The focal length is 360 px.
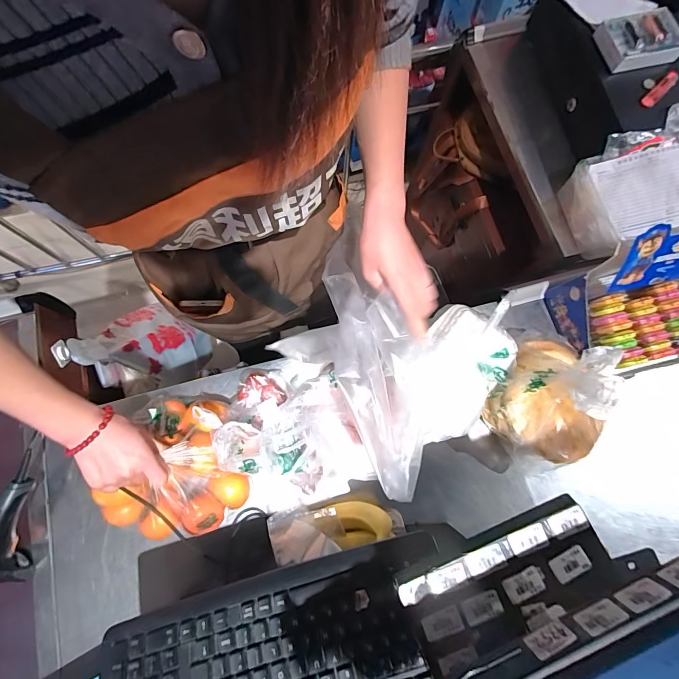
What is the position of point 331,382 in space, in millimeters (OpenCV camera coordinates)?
(-15, 61, 541)

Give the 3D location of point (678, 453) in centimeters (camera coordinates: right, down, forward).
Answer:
(61.8, 20.6, 72.4)

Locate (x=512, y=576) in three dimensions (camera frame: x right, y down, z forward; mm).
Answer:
(161, 222, 367)

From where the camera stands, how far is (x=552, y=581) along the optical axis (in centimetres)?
36.7

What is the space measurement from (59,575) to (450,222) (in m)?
1.217

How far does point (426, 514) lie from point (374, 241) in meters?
0.448

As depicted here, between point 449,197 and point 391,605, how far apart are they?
1040mm

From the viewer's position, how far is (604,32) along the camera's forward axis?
66.9cm

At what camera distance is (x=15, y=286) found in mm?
1507

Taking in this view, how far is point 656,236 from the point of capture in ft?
1.657

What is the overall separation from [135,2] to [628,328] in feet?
2.394

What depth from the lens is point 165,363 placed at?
0.936 meters

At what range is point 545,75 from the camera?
805 millimetres

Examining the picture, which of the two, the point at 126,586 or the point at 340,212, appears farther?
the point at 126,586

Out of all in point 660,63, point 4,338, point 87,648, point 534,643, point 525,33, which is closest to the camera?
point 534,643

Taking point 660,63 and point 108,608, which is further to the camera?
point 660,63

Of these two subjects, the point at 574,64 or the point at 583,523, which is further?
the point at 574,64

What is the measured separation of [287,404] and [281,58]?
1.425 feet

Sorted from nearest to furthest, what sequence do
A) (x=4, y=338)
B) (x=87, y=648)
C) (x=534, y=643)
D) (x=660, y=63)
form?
1. (x=534, y=643)
2. (x=4, y=338)
3. (x=87, y=648)
4. (x=660, y=63)

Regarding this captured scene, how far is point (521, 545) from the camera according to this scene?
0.376 meters

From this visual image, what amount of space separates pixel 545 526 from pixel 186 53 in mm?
481

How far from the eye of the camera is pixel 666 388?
29.11 inches

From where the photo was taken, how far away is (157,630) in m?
0.410
